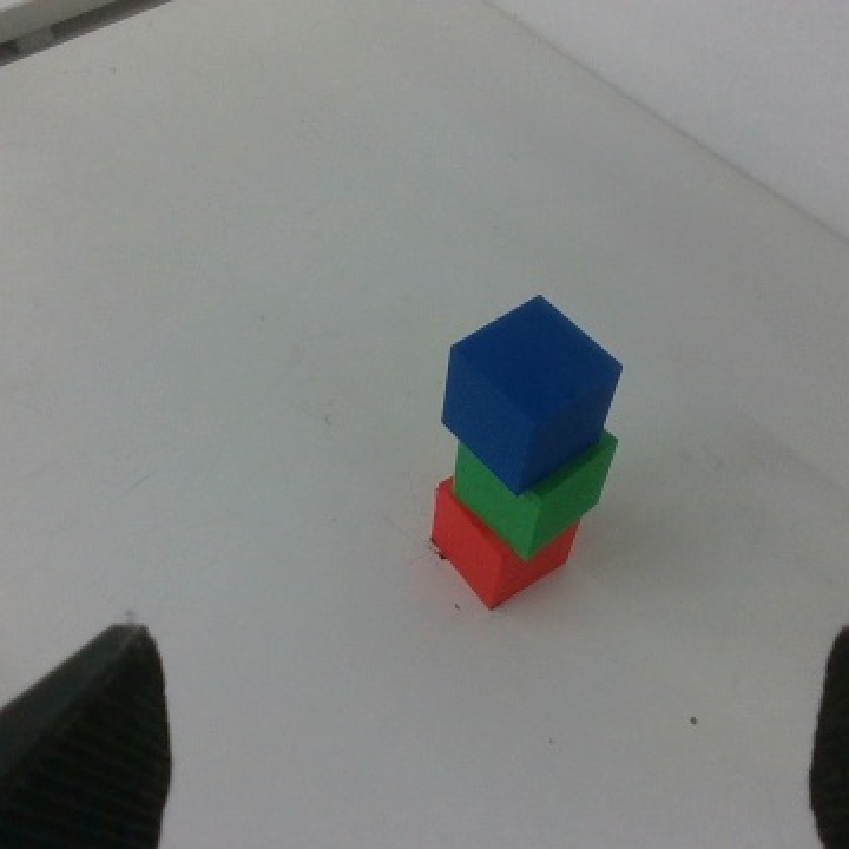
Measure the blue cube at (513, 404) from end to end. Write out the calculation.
Actual span ~ 6.7 cm
Edge pixels: (471, 449), (582, 333)
Span in pixels = sqrt((582 - 471)**2 + (449 - 333)**2) = 161 px
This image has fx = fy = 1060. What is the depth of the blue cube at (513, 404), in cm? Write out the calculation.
Depth = focal length * actual span / span in pixels = 1060 * 6.7 / 161 = 44.1 cm
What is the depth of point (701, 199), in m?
0.737
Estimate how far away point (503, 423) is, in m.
0.427
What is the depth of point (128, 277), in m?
0.637
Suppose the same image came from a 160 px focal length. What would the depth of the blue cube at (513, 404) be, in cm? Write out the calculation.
Depth = focal length * actual span / span in pixels = 160 * 6.7 / 161 = 6.7 cm
